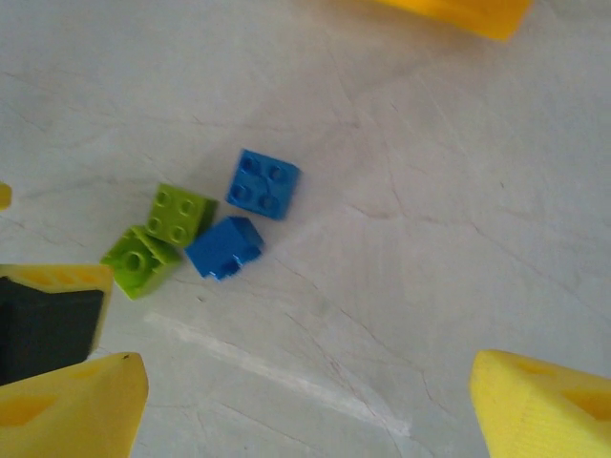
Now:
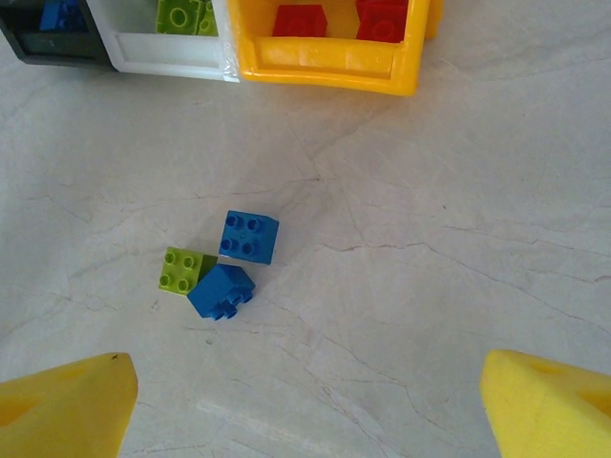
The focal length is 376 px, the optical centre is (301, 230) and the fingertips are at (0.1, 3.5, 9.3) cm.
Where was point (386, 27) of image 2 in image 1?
out of view
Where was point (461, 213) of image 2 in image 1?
[520, 194]
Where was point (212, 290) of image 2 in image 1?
[218, 247]
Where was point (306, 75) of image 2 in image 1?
out of view
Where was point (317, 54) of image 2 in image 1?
out of view
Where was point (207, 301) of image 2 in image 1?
[210, 259]
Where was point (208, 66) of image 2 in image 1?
out of view
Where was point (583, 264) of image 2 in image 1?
out of view
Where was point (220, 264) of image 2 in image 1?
[230, 216]
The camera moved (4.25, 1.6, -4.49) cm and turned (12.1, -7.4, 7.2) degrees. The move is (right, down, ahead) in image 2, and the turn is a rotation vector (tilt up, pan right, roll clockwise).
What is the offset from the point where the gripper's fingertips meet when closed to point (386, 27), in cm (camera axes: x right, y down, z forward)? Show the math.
Match in image 1: out of view, so can't triangulate
Estimated depth ~ 23.6 cm
Right of the camera ~ 5.4 cm
Down from the camera ~ -12.9 cm
From the fingertips = (right, down, depth) - fingertips = (5.4, -12.9, 23.6) - (0.1, 3.5, 9.3) = (5.3, -16.4, 14.3) cm
Between the fingers? no
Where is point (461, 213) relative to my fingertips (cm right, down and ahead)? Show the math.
Match in image 1: (520, 194)
Lens distortion: small
Without the rotation = (520, 194) rotated by (-12.1, 7.4, -7.2) degrees = (587, 241)
Parallax in x = 587 - 461 = 126 px
Pixels from centre = 587 - 301 = 286 px
Depth = (focal length * move right - pixels from centre * move ahead) / parallax = (376 * 4.25 - 286 * (-4.49)) / 126 = (1598 - (-1284.14)) / 126 = 2882.14 / 126 = 22.9 cm
Right of the camera = (x - centre x) * depth / focal length = (461 - 301) * 22.9 / 376 = 9.7 cm
Down from the camera = (y - centre y) * depth / focal length = (213 - 230) * 22.9 / 376 = -1.0 cm
From the fingertips = (right, down, depth) - fingertips = (9.7, -1.0, 22.9) - (0.1, 3.5, 9.3) = (9.6, -4.5, 13.6) cm
Between the fingers? no
